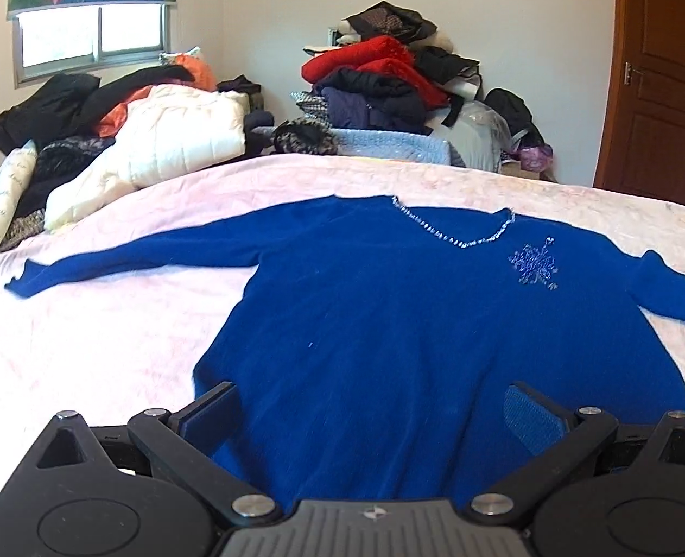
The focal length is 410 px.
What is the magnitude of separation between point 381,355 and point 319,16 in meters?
2.632

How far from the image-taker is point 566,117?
6.516 ft

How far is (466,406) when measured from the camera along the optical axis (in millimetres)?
252

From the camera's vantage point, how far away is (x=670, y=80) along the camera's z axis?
62.45 inches

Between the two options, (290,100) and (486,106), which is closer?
(486,106)

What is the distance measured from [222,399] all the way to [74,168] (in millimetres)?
993

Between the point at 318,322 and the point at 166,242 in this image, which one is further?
the point at 166,242

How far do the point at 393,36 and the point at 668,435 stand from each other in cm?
202.5

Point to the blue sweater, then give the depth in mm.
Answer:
[432, 317], 342 mm

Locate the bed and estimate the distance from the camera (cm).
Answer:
[80, 350], 30.6 cm

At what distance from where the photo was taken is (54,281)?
39.7 centimetres

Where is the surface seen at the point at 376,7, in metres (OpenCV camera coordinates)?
(0.151, -1.402, 1.773)

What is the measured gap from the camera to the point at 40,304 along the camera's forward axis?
366 mm

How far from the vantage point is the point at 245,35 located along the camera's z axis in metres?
2.495

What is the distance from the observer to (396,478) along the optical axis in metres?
0.208

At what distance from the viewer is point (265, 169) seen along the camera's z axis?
28.78 inches

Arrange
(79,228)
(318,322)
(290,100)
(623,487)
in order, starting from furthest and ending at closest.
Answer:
1. (290,100)
2. (79,228)
3. (318,322)
4. (623,487)

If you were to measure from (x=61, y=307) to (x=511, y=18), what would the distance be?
8.042ft

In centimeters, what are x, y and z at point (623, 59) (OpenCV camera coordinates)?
(156.4, -127.1, 165.6)
